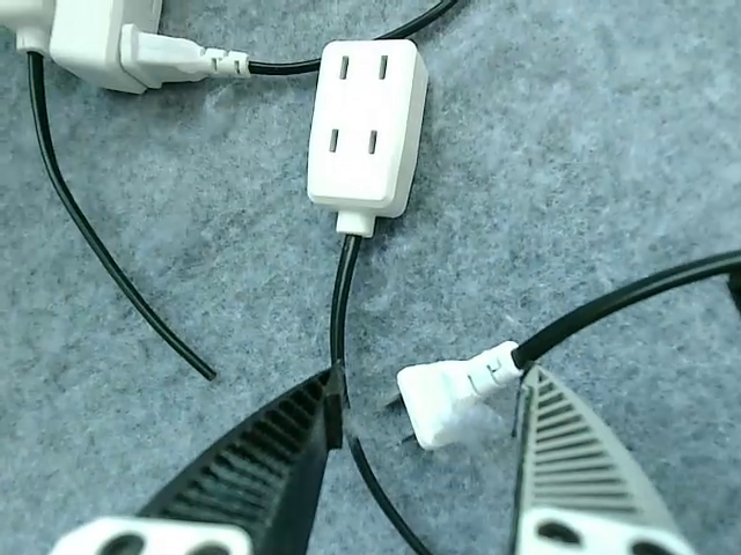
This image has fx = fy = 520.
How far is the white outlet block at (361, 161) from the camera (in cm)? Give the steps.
Physical size ≈ 6.2 cm
Edges: (351, 234), (379, 38)
Size in pixels = √((379 − 351)² + (234 − 38)²) = 198 px
Depth = focal length × physical size / size in pixels = 520 × 6.2 / 198 = 16.3 cm
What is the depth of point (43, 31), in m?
0.19
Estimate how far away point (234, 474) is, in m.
0.09
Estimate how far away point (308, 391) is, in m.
0.12
